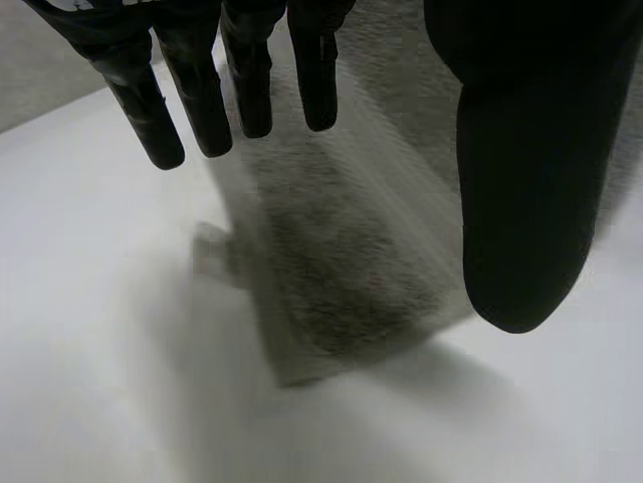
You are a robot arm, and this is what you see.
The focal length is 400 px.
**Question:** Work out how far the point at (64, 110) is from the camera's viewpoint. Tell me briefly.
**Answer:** 24.3 inches, roughly.

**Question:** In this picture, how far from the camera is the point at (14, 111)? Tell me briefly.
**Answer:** Estimated at 23.3 inches.

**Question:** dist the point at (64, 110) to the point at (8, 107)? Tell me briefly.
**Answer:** I'd say 2.8 inches.

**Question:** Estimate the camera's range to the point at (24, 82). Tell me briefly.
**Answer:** The camera is 23.2 inches from the point at (24, 82).

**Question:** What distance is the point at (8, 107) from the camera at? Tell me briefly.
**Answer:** About 23.1 inches.

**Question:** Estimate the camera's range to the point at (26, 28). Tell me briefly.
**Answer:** Maybe 22.5 inches.

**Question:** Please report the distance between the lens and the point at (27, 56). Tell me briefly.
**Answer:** That's 22.9 inches.

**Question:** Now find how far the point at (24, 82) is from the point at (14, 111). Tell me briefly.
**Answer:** It comes to 1.8 inches.

